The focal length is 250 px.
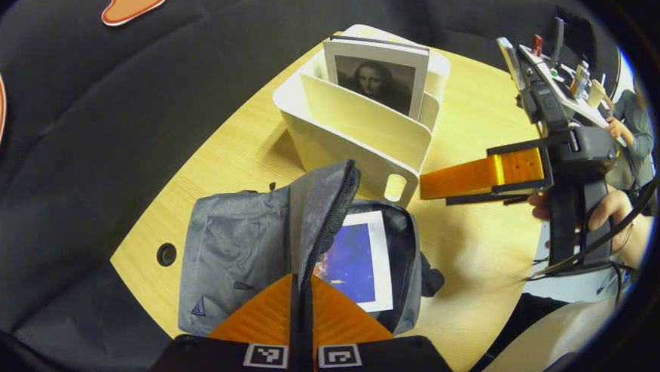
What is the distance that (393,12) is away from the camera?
0.79 metres

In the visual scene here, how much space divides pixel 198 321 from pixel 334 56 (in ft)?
1.66

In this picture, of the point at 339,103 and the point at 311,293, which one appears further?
the point at 339,103

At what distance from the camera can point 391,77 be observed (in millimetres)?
302

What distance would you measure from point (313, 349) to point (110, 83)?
0.42 metres

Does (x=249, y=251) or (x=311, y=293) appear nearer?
(x=311, y=293)

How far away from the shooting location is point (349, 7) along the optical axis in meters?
0.65

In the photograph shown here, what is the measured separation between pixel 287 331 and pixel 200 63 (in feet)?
1.60

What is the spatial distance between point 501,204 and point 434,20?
0.93 meters

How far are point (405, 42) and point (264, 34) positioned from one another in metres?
0.33

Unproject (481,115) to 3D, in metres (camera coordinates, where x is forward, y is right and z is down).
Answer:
(0.488, 0.383, -0.192)

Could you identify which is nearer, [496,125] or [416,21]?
[496,125]

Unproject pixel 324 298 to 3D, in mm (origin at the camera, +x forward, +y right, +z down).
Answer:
(111, -1, 65)

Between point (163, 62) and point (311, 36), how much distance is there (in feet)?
1.65

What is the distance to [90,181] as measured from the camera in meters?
0.25

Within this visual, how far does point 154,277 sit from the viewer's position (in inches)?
13.48

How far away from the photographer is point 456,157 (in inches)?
17.12

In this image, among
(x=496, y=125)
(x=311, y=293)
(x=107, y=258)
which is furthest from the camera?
(x=496, y=125)

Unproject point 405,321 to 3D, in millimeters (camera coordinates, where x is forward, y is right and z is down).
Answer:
(271, 111, 208)

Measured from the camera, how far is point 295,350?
69 mm

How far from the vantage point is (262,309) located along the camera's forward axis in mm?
97

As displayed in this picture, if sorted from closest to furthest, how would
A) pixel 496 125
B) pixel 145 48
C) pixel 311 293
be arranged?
pixel 311 293, pixel 145 48, pixel 496 125

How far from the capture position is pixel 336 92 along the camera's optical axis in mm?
329
